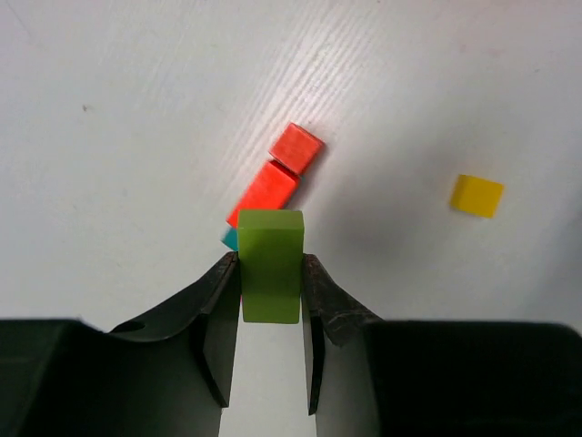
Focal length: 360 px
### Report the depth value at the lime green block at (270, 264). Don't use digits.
Fourteen centimetres.

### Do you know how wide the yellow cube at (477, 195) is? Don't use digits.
Three centimetres.

